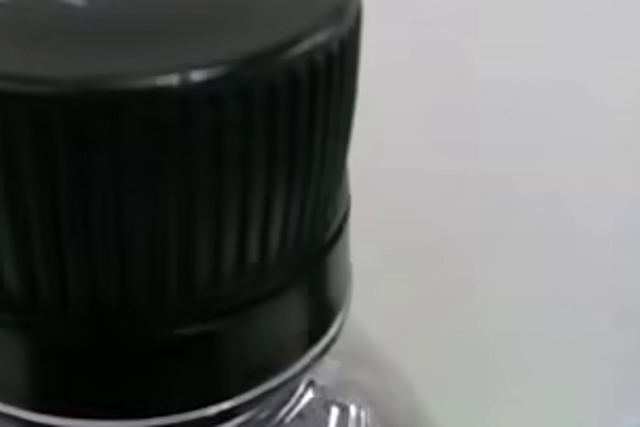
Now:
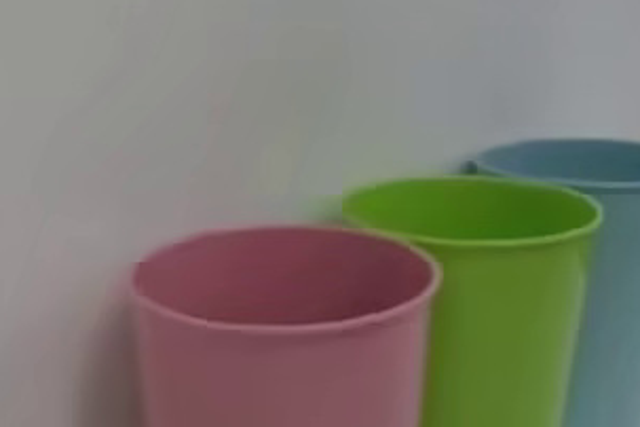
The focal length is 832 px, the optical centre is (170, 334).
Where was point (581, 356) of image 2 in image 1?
out of view
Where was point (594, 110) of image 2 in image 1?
out of view
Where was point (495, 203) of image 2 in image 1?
out of view
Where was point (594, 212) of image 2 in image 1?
out of view
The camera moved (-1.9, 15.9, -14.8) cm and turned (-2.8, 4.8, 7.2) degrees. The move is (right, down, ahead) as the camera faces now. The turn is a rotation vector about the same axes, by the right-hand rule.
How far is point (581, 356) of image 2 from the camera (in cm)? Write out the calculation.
In image 1: out of view, so can't triangulate
Depth ≈ 60.8 cm
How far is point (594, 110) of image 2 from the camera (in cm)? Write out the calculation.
In image 1: out of view, so can't triangulate
Depth ≈ 76.4 cm
